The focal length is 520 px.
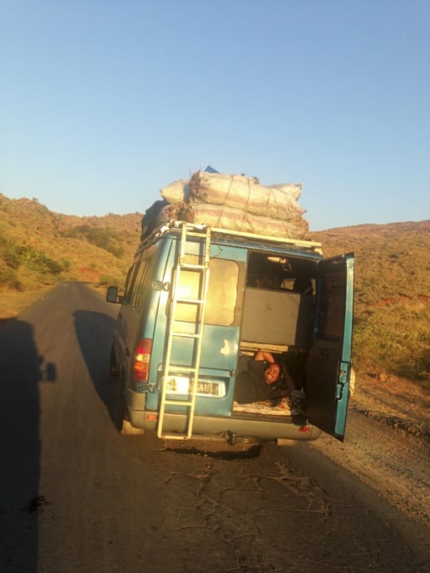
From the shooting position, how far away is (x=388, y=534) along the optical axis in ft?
13.9

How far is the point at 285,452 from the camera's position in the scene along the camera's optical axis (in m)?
6.21

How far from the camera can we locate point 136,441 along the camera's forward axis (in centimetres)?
601

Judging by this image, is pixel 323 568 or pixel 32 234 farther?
pixel 32 234

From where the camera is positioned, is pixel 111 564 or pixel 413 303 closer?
pixel 111 564

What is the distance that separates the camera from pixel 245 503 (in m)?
4.59

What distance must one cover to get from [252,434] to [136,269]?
308cm

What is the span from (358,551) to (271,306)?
8.84 feet

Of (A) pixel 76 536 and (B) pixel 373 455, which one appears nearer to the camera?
(A) pixel 76 536

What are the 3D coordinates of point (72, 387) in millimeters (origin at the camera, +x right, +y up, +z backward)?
(-2320, -1655, -8461)

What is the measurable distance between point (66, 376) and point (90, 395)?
4.66 ft

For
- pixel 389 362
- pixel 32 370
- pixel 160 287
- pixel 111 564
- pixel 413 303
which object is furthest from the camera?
pixel 413 303

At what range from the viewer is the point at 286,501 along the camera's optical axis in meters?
4.71

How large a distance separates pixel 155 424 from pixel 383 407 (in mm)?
5514

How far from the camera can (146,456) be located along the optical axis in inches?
220

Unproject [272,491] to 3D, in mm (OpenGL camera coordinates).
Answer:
(548, -1952, -4949)

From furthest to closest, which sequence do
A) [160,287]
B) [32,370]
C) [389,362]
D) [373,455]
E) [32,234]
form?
[32,234] → [389,362] → [32,370] → [373,455] → [160,287]

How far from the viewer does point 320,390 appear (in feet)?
17.7

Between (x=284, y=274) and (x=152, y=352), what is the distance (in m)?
2.63

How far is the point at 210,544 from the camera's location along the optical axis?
12.3 ft

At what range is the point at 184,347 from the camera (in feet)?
16.9

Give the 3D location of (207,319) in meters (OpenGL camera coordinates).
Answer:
(-0.08, -0.34, -5.27)

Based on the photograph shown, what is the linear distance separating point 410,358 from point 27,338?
9859 millimetres
